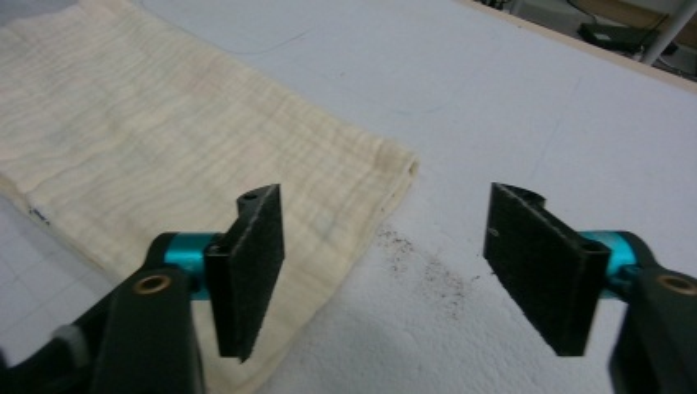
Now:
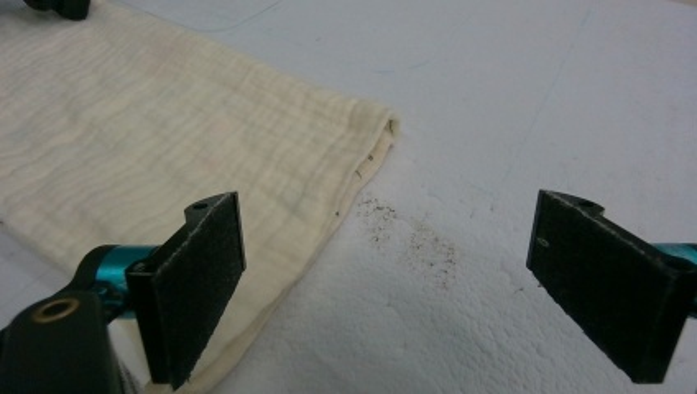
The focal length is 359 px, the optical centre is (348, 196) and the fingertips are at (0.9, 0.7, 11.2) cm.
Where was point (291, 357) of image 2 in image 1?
[319, 371]
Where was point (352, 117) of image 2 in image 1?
[378, 156]
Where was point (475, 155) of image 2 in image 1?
[482, 199]
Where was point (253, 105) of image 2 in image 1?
[287, 134]
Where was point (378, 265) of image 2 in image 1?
[397, 292]
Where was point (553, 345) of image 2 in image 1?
[546, 376]
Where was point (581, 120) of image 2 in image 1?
[573, 176]
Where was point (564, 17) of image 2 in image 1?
[561, 78]
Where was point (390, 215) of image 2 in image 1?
[407, 248]
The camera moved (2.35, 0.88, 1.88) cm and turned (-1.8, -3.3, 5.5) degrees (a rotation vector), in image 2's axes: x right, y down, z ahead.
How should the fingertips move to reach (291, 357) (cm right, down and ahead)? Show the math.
In image 1: (319, 371)
Lens distortion: small
Without the rotation = (319, 371) rotated by (1.8, 3.3, -5.5) degrees = (356, 358)
Disparity in x = 356 − 291 = 65 px
Pixels from centre = 356 − 348 = 8 px
Depth = (focal length × move right − pixels from centre × move ahead) / disparity = (359 × 2.35 − 8 × 1.88) / 65 = (843.65 − 15.04) / 65 = 828.61 / 65 = 12.7 cm
Right of the camera = (x − centre x) × depth / focal length = (291 − 348) × 12.7 / 359 = -2.0 cm
Down from the camera = (y − centre y) × depth / focal length = (357 − 196) × 12.7 / 359 = 5.7 cm
Offset = (right, down, depth) − fingertips = (-2.0, 5.7, 12.7) − (0.9, 0.7, 11.2) = (-2.9, 5.0, 1.5) cm
Between the fingers? no
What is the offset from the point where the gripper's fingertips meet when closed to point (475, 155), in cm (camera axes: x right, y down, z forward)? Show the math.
In image 1: (482, 199)
Lens distortion: small
Without the rotation = (482, 199) rotated by (1.8, 3.3, -5.5) degrees = (505, 173)
Disparity in x = 505 − 475 = 30 px
Pixels from centre = 505 − 348 = 157 px
Depth = (focal length × move right − pixels from centre × move ahead) / disparity = (359 × 2.35 − 157 × 1.88) / 30 = (843.65 − 295.16) / 30 = 548.49 / 30 = 18.3 cm
Right of the camera = (x − centre x) × depth / focal length = (475 − 348) × 18.3 / 359 = 6.5 cm
Down from the camera = (y − centre y) × depth / focal length = (155 − 196) × 18.3 / 359 = -2.1 cm
Offset = (right, down, depth) − fingertips = (6.5, -2.1, 18.3) − (0.9, 0.7, 11.2) = (5.6, -2.8, 7.1) cm
Between the fingers? no
